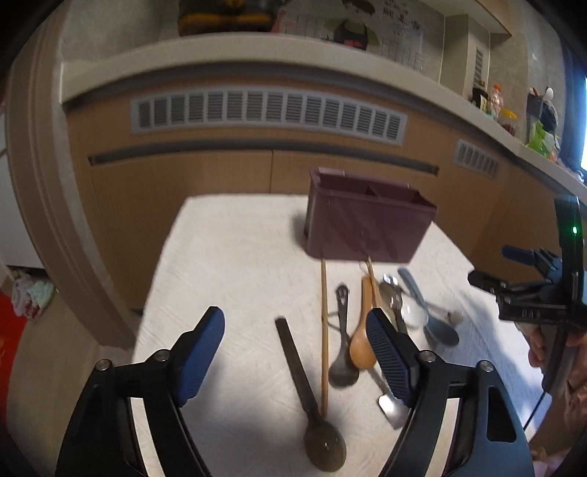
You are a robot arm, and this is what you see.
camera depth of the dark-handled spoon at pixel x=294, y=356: 7.8 inches
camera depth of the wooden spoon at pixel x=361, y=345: 7.9 inches
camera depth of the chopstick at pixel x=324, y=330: 8.9 inches
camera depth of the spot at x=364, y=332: 8.5 inches
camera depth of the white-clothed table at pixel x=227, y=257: 11.8 inches
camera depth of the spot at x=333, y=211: 10.7 inches
